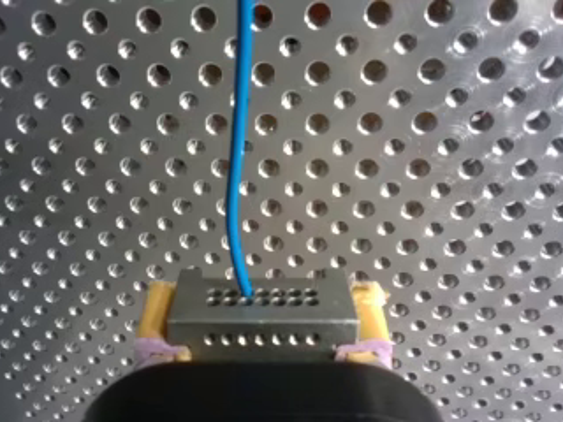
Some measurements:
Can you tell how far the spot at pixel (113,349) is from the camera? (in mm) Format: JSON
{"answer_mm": 299}
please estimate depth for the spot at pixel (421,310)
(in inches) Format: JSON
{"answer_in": 10.2}
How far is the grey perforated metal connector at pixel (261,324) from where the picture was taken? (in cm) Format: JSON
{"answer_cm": 11.2}
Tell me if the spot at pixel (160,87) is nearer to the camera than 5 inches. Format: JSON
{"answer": false}
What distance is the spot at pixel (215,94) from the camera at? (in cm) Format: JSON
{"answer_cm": 20.3}
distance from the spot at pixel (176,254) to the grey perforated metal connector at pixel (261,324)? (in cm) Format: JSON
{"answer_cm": 15.2}
